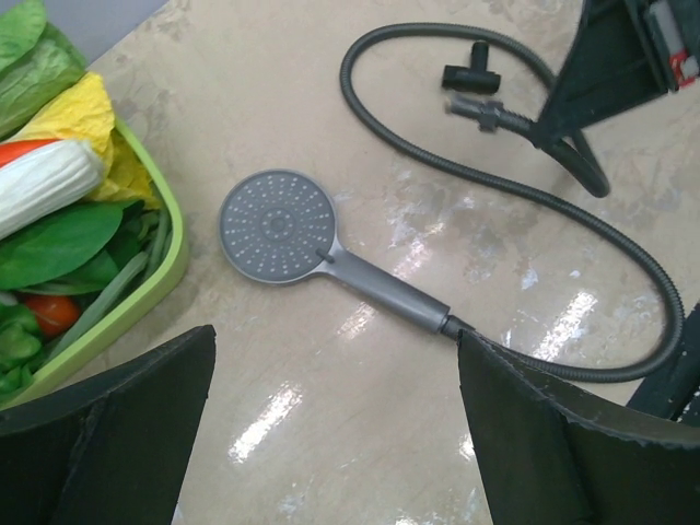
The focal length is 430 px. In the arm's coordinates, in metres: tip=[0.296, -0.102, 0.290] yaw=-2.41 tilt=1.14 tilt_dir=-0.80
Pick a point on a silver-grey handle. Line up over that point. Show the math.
Silver-grey handle: pixel (387, 290)
Going straight down, the gripper lands at: (363, 374)
Gap right in the image ≈ 0.023 m
Gap up in the image ≈ 0.077 m
Image right, in the arm's axes = (cos(yaw), sin(yaw)) = (cos(-2.41), sin(-2.41)) = (-0.744, -0.668)
Image up, in the arm's axes = (-sin(yaw), cos(yaw)) = (0.668, -0.744)
Move = gap right · image right + gap up · image up = 0.023 · (-0.744, -0.668) + 0.077 · (0.668, -0.744) = (0.034, -0.073) m
Goal = tip + move = (0.296, -0.102) + (0.034, -0.073) = (0.330, -0.175) m
Length of the move = √(0.034² + (-0.073)²) = 0.081 m
Already lined up (within 0.02 m)? 0.081 ≥ 0.02, so no
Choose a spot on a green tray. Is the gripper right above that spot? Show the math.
Green tray: pixel (147, 295)
Going straight down, the gripper lands at: (363, 374)
Gap right in the image ≈ -0.185 m
Gap up in the image ≈ 0.062 m
Image right, in the arm's axes = (cos(yaw), sin(yaw)) = (cos(-2.41), sin(-2.41)) = (-0.744, -0.668)
Image up, in the arm's axes = (-sin(yaw), cos(yaw)) = (0.668, -0.744)
Move = gap right · image right + gap up · image up = -0.185 · (-0.744, -0.668) + 0.062 · (0.668, -0.744) = (0.179, 0.077) m
Goal = tip + move = (0.296, -0.102) + (0.179, 0.077) = (0.475, -0.025) m
Length of the move = √(0.179² + 0.077²) = 0.195 m
Lined up (within 0.02 m)? 0.195 ≥ 0.02, so no
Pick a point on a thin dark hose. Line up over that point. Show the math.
Thin dark hose: pixel (630, 372)
Going straight down, the gripper lands at: (363, 374)
Gap right in the image ≈ 0.251 m
Gap up in the image ≈ 0.001 m
Image right, in the arm's axes = (cos(yaw), sin(yaw)) = (cos(-2.41), sin(-2.41)) = (-0.744, -0.668)
Image up, in the arm's axes = (-sin(yaw), cos(yaw)) = (0.668, -0.744)
Move = gap right · image right + gap up · image up = 0.251 · (-0.744, -0.668) + 0.001 · (0.668, -0.744) = (-0.186, -0.168) m
Goal = tip + move = (0.296, -0.102) + (-0.186, -0.168) = (0.110, -0.270) m
Length of the move = √((-0.186)² + (-0.168)²) = 0.251 m
Already lined up (within 0.02 m)? 0.251 ≥ 0.02, so no
